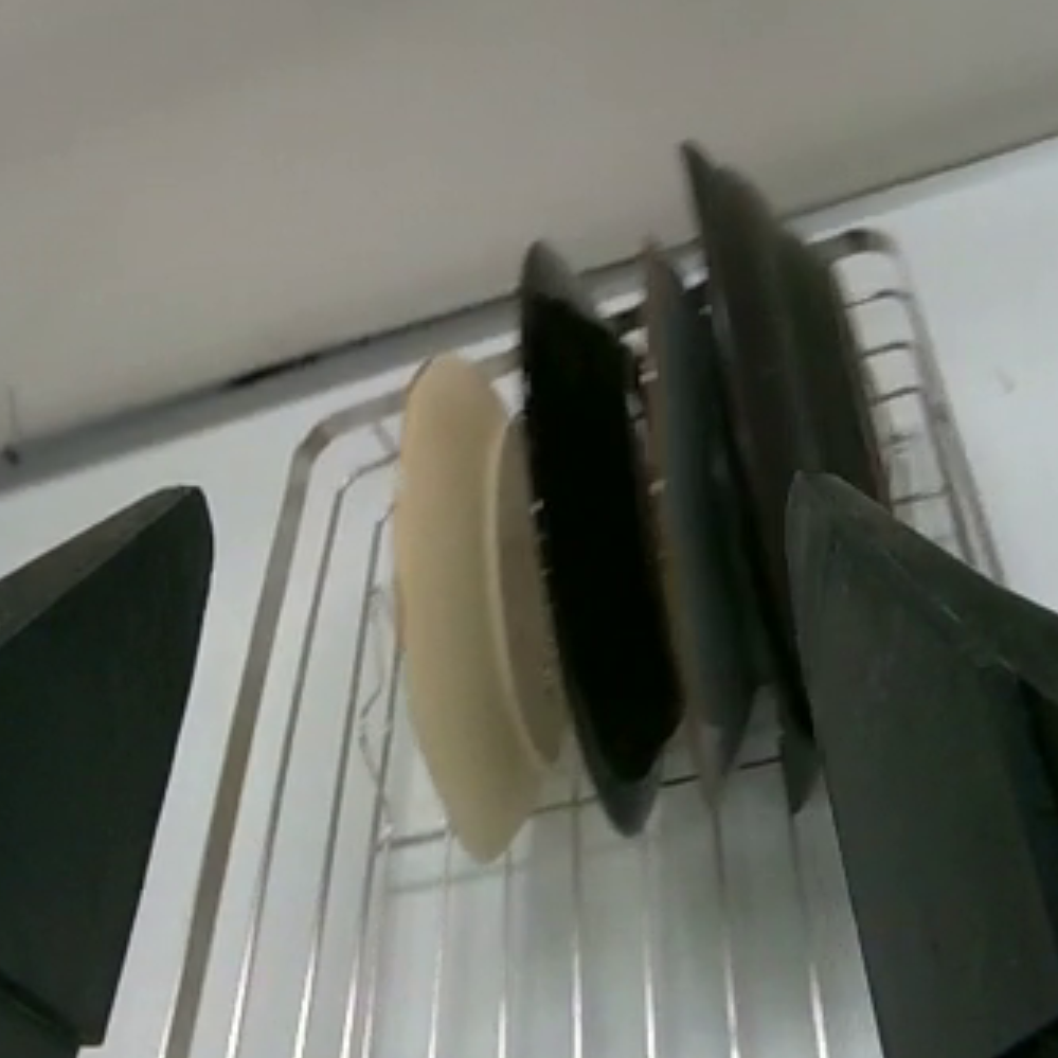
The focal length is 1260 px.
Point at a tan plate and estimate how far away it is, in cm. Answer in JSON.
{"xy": [465, 567], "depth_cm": 43.0}
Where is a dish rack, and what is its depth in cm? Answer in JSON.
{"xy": [678, 961], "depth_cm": 47.2}
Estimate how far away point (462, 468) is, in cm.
45.1
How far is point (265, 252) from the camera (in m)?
0.834
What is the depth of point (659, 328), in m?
0.372
